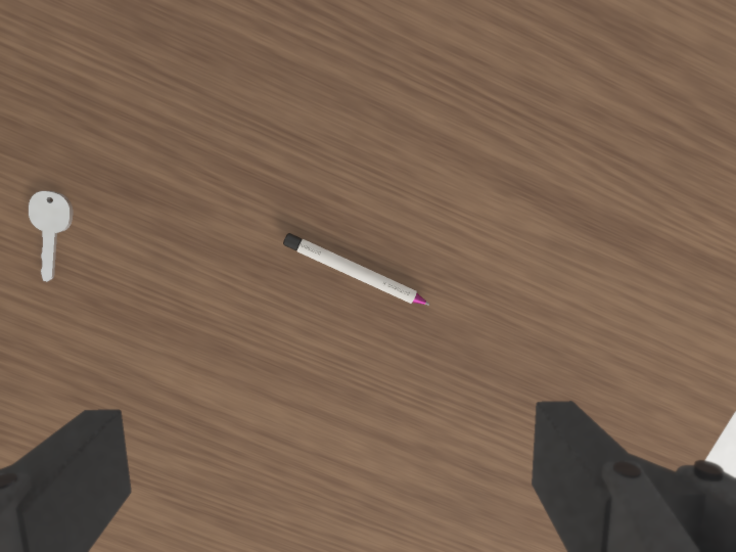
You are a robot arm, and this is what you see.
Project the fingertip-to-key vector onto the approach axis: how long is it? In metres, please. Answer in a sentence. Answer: The forward distance from the fingertips along the tool axis to the key is 0.206 metres.
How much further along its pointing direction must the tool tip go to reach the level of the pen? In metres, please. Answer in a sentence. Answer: Ignoring sideways offset, the pen is ahead of the fingertips along the approach axis by 0.201 metres.
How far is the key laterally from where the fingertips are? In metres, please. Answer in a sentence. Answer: Compared with the fingertips, the key sits off to the side by 0.191 metres left.
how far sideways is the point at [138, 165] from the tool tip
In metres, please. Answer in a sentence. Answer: The lateral shift required before the jaws line up with the point at [138, 165] is 0.133 metres left.
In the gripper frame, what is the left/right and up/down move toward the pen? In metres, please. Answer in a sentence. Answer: The lateral and vertical move bringing the gripper in line with the pen is 0.001 metres right and 0.007 metres up.
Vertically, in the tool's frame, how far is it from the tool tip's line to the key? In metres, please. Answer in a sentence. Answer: Measured in the wrist cam image, the key's vertical distance from the end effector's aim line is 0.035 metres up.
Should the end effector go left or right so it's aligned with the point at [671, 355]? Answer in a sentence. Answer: From the hand's current position, the point at [671, 355] is to the right.
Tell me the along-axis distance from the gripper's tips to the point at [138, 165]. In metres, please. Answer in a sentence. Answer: Only counting the approach direction, the point at [138, 165] is forward of the fingertip plane by 0.210 metres.
